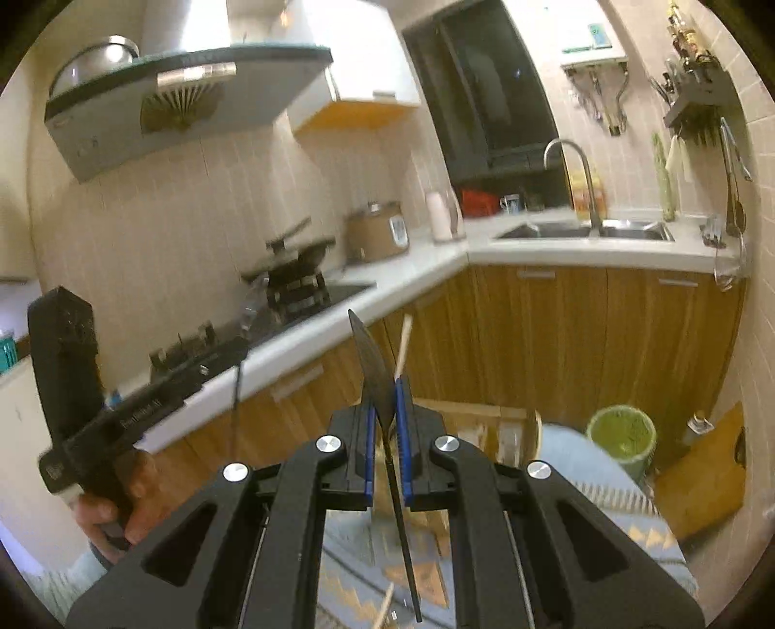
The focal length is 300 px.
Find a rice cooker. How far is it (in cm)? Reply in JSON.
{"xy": [378, 232], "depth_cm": 120.6}
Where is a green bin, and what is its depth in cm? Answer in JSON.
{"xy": [623, 436], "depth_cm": 79.0}
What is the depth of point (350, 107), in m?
1.021
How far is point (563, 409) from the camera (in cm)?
101.9
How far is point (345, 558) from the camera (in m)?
0.262
